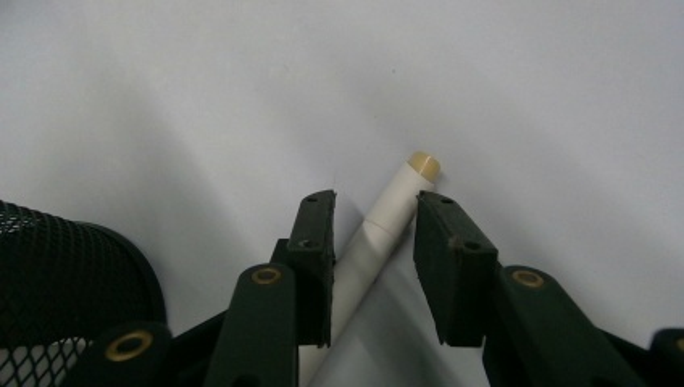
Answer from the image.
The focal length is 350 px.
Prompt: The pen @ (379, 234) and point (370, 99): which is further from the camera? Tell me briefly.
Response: My answer is point (370, 99).

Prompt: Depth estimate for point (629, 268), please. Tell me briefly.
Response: That's 105 mm.

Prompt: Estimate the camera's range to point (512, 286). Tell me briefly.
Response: About 62 mm.

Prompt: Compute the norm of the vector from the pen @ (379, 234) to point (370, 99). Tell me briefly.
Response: roughly 56 mm

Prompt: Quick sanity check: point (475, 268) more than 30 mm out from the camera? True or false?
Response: true

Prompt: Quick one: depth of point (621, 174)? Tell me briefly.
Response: It's roughly 115 mm from the lens.

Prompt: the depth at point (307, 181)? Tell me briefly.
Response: Maybe 124 mm.

